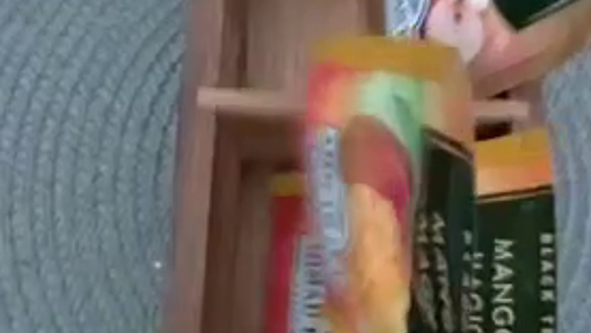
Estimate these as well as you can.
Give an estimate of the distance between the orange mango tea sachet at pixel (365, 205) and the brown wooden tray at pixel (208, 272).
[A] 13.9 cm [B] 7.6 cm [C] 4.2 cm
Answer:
C
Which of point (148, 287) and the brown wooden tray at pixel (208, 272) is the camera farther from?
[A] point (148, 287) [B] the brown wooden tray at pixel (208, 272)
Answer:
A
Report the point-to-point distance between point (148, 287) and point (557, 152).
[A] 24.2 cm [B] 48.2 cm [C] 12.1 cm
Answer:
C
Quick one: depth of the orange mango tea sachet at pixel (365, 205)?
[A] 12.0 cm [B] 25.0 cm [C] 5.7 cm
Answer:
A
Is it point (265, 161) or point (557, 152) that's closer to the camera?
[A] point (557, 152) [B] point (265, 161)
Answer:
B
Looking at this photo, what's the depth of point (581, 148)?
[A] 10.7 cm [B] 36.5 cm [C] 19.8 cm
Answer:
C
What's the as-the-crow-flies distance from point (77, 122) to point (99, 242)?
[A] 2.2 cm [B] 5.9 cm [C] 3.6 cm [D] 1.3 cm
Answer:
C
